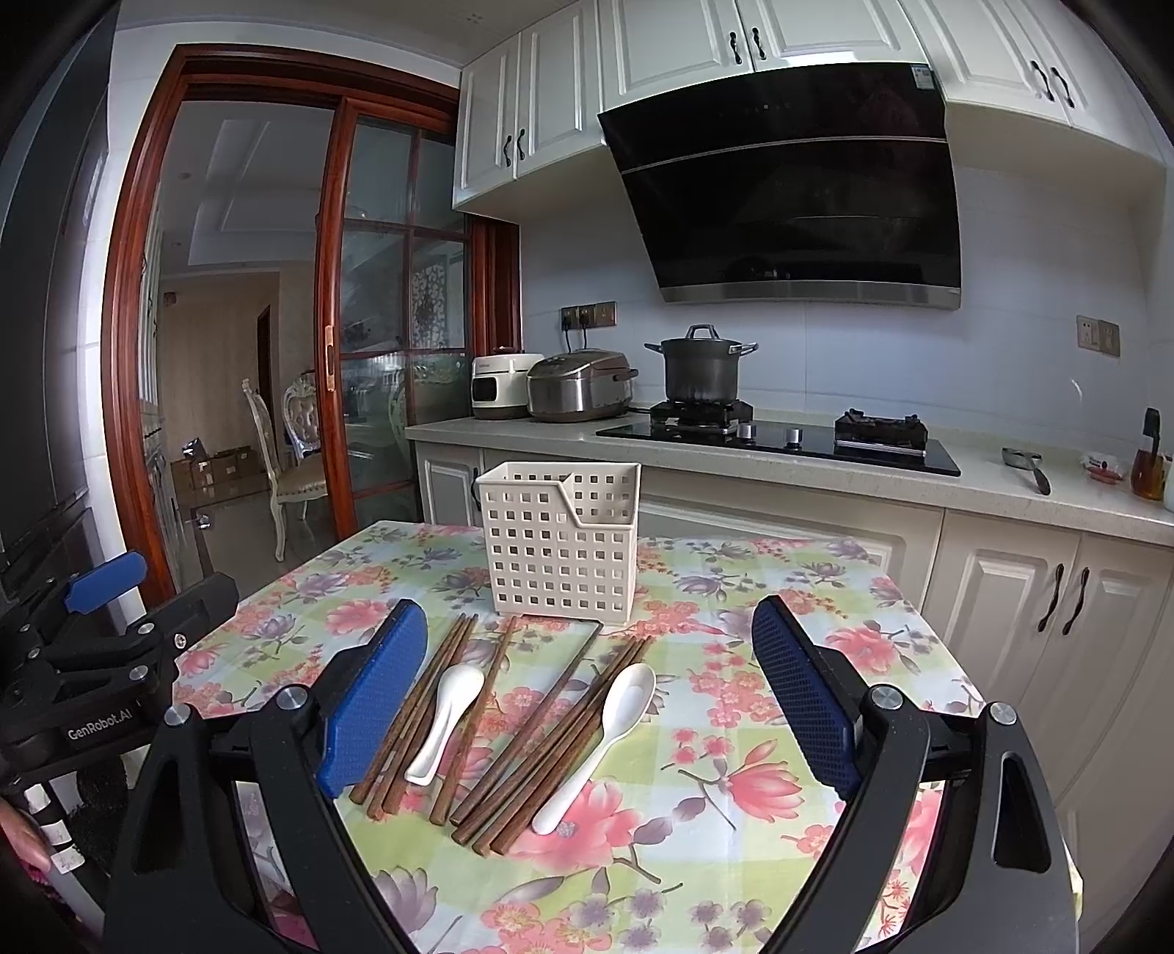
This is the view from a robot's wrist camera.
The basket seen at (x=560, y=525) — how wide is it in reality? Reply in plain English.
Answer: 5.7 inches, roughly.
Between the floral cloth seen at (x=703, y=823) and the white spoon seen at (x=629, y=697), which is at greater depth? Reply in plain English.
Answer: the white spoon
Tell me: the basket seen at (x=560, y=525) or the chopstick seen at (x=536, y=717), which is nearer the camera? Reply in plain English.
Answer: The chopstick is closest.
